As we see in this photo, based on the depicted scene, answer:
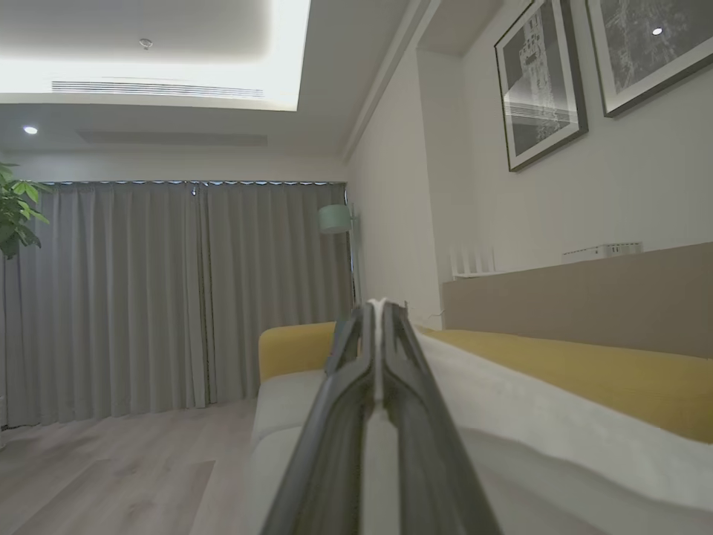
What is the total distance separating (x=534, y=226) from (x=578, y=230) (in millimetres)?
243

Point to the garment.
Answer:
(569, 439)

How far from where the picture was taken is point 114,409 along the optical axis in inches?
122.79

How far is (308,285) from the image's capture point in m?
3.672

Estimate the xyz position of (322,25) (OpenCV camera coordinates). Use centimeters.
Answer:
(-19.3, -138.9, 212.7)

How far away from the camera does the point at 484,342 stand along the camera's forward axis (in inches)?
41.97

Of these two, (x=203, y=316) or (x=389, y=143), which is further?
(x=203, y=316)

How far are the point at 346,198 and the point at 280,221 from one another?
2.392ft

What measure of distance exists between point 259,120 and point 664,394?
325.1cm

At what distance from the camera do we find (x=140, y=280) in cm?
331.8

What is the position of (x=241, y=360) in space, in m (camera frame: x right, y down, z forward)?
(-1.084, 0.873, 3.429)

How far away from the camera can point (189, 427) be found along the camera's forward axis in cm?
265.0

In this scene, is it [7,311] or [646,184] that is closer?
[646,184]

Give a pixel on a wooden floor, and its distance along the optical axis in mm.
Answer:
[86,460], 2148 mm

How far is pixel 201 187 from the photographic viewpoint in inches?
140.76

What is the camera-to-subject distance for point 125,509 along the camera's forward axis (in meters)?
1.537

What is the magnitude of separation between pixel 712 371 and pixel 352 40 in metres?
2.389

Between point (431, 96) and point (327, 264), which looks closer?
point (431, 96)

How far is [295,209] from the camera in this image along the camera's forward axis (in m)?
3.759
